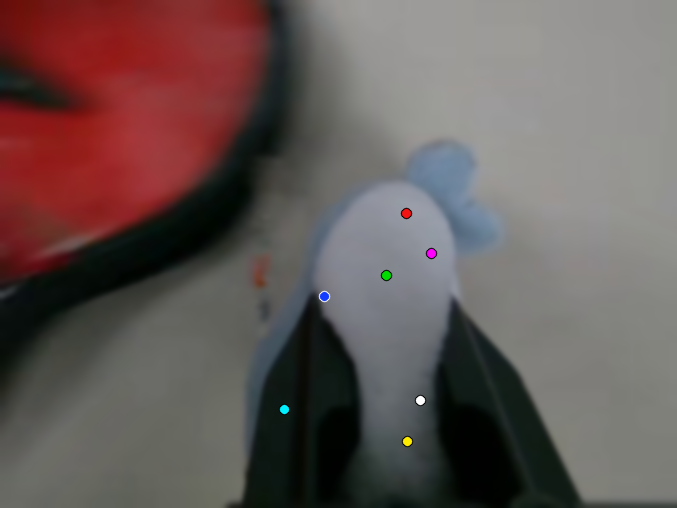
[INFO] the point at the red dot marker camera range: 0.07 meters
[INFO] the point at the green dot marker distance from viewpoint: 0.07 meters
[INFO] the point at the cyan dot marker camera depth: 0.06 meters
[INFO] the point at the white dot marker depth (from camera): 0.06 meters
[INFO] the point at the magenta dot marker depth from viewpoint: 0.07 meters
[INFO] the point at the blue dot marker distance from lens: 0.07 meters
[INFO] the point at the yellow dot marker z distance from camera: 0.06 meters
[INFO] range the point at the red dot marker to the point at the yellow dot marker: 0.04 meters
